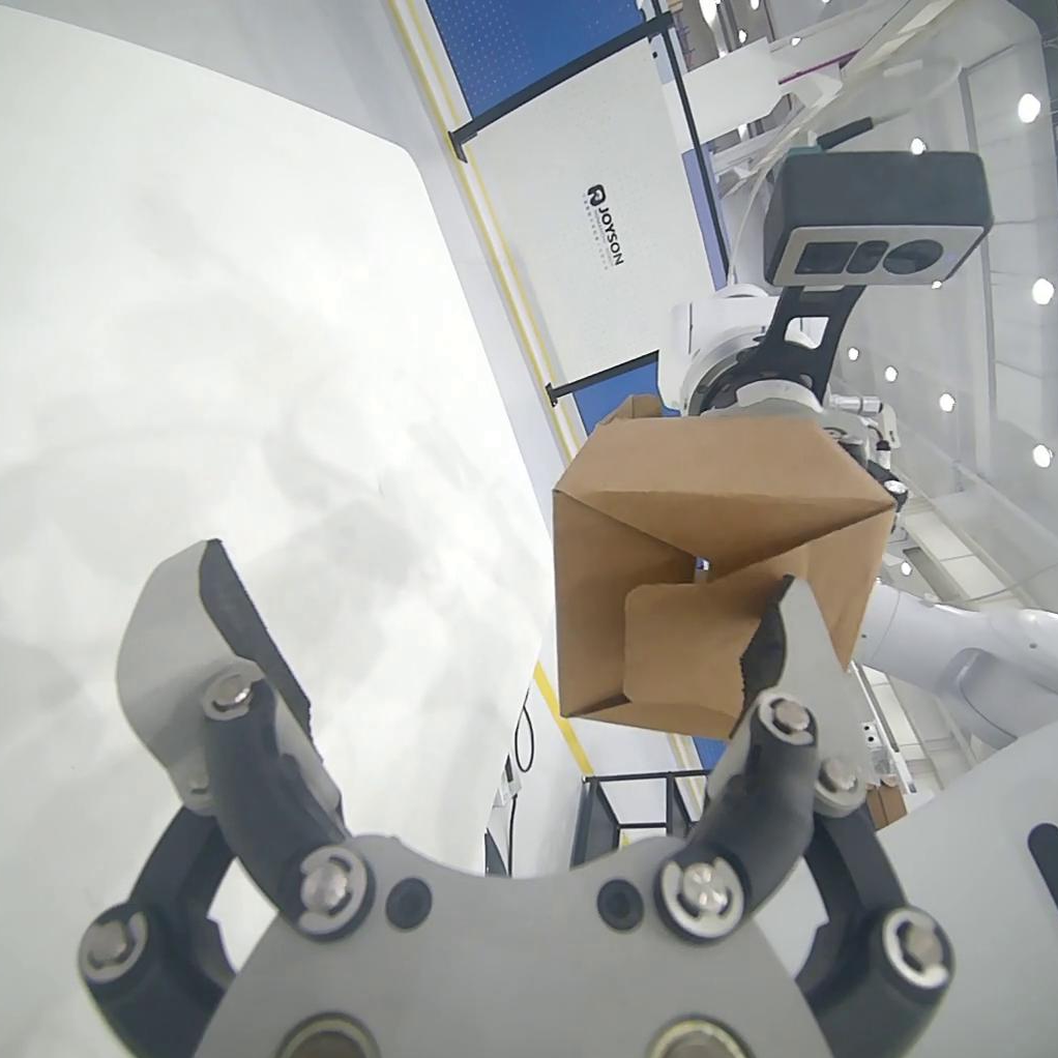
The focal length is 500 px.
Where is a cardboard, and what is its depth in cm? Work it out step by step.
Pixel: (764, 499)
Edges: (555, 548), (868, 595)
Size in pixels = sqrt((868 - 555)^2 + (595 - 548)^2) = 317 px
Actual size ≈ 8.1 cm
Distance = focal length * actual size / size in pixels = 500 * 8.1 / 317 = 12.8 cm
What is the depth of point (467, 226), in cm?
249.6
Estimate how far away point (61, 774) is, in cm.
17.0
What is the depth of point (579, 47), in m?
2.17
